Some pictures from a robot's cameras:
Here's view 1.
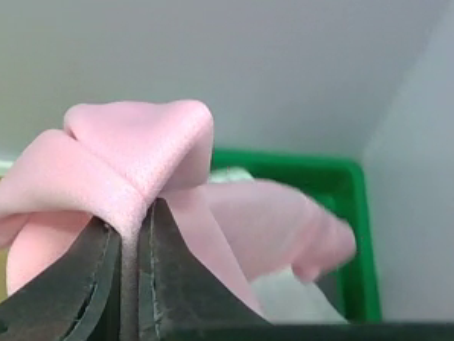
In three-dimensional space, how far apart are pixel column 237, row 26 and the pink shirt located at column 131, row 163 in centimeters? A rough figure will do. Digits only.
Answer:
35
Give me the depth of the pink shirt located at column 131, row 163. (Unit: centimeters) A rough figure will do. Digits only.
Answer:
14
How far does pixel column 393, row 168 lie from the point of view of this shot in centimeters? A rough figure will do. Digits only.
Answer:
56
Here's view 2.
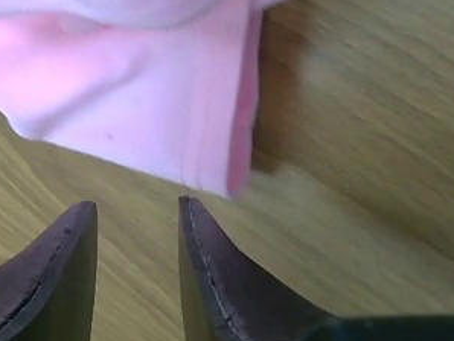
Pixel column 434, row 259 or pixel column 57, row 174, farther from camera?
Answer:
pixel column 57, row 174
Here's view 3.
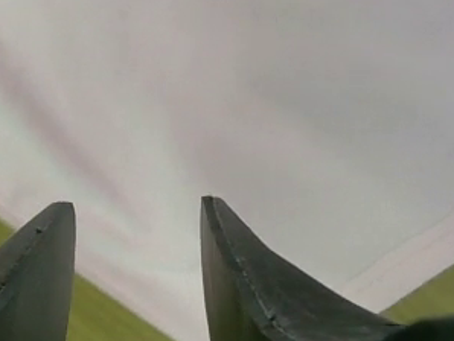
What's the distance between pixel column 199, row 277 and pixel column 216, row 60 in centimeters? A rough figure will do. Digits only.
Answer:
11
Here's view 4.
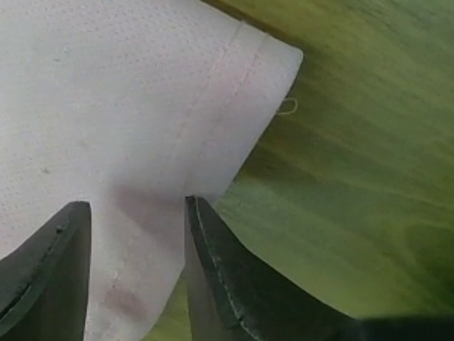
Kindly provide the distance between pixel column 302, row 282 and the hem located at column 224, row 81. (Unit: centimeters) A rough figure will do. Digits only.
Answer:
7
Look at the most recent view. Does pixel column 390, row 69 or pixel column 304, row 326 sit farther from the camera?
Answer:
pixel column 390, row 69
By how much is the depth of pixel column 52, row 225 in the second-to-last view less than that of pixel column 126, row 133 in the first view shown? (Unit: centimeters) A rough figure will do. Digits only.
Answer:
3
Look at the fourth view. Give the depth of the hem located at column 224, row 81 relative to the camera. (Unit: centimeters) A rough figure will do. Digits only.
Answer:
15
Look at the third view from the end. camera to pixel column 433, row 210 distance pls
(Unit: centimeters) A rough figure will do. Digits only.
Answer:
17
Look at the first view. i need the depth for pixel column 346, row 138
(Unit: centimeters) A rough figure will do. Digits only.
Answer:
59
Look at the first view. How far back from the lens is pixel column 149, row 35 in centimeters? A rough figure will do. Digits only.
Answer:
47
